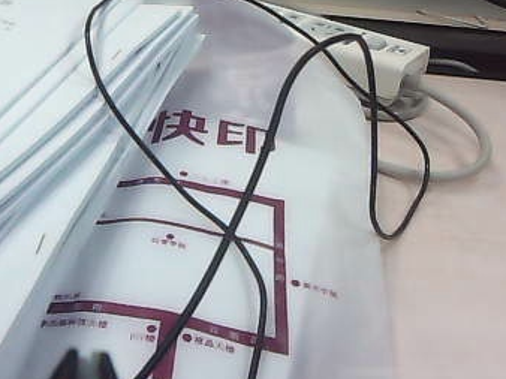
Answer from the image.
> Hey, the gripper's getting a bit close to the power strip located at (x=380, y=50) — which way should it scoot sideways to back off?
left
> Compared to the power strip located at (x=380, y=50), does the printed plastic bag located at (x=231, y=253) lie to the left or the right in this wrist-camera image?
left
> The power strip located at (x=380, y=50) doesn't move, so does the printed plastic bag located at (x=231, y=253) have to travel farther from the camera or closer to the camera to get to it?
farther
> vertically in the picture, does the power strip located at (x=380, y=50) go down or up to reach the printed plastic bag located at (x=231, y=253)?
down
